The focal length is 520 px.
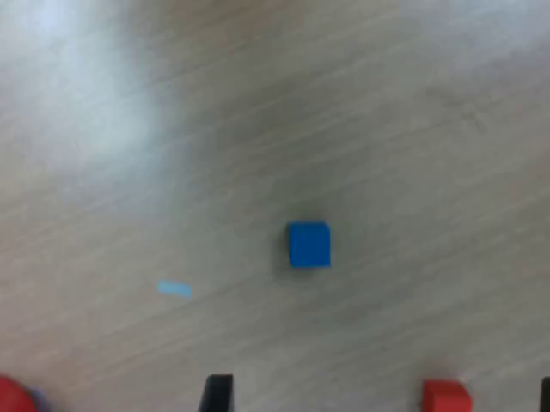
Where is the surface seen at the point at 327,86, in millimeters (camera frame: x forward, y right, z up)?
(348, 36, 80)

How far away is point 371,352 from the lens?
1.226ft

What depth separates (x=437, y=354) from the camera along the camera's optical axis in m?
0.374

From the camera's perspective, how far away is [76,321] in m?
0.368

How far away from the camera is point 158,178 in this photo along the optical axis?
35.5cm

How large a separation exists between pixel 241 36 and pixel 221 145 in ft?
0.235

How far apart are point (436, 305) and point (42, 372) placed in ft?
0.918

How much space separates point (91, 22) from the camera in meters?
0.340

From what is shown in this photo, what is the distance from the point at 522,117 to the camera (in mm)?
352

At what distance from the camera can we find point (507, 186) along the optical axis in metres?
0.359

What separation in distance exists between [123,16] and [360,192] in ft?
0.633

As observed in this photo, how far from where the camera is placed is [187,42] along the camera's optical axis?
1.124 feet

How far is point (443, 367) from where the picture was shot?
1.233ft

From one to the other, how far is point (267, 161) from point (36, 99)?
0.512ft

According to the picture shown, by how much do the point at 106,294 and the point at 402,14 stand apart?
273 mm

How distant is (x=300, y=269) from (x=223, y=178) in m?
0.082

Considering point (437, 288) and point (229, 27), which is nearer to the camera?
point (229, 27)

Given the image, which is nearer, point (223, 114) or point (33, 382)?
point (223, 114)

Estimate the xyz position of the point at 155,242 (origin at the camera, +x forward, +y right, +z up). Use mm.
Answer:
(361, -81, -24)

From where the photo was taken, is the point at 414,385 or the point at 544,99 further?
the point at 414,385

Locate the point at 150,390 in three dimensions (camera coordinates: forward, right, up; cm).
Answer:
(37.6, -8.8, -13.0)
